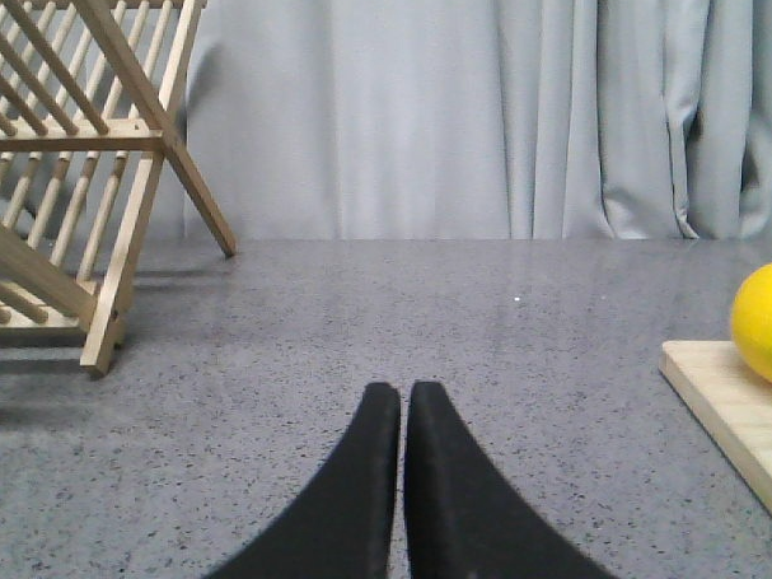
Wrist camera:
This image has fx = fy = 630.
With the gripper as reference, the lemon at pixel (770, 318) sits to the right.
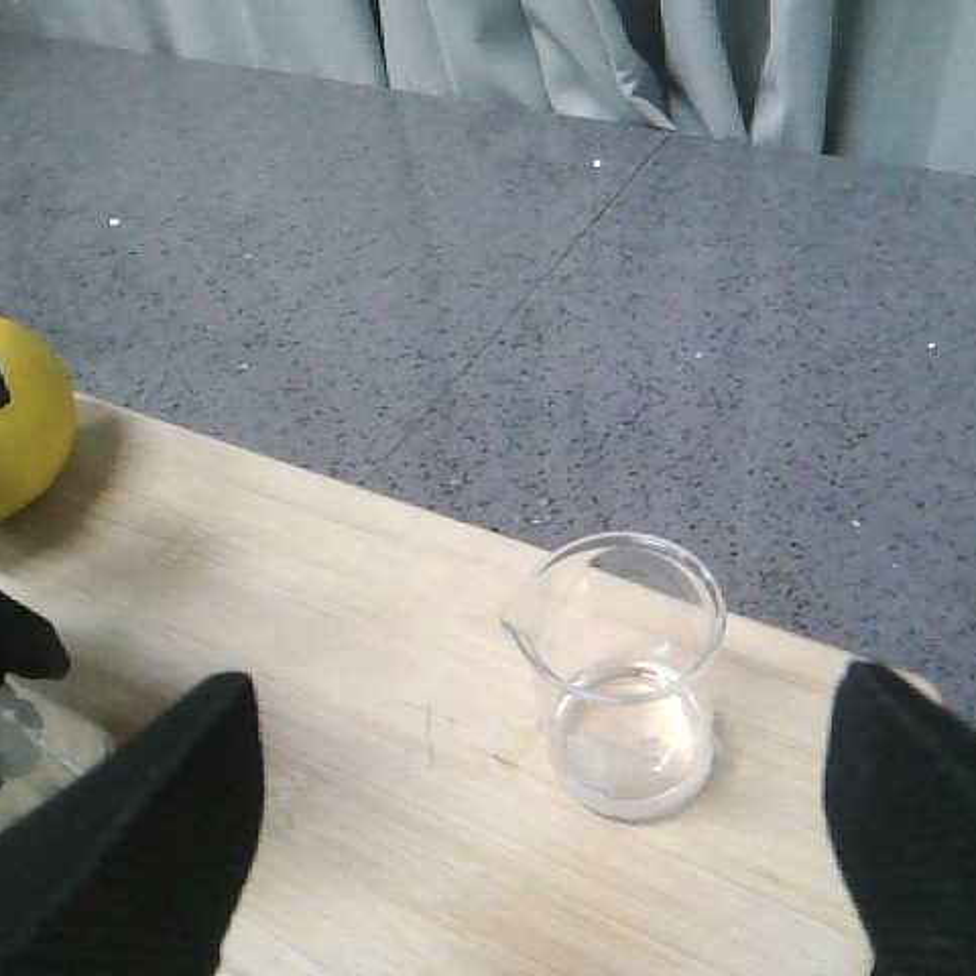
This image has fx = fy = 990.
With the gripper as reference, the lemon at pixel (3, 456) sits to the left.
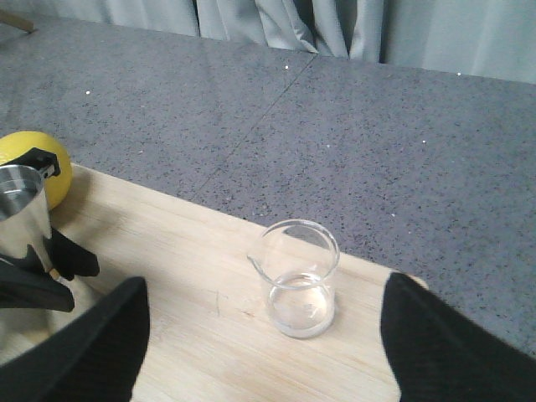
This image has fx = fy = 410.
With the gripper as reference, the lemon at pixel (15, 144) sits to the left.
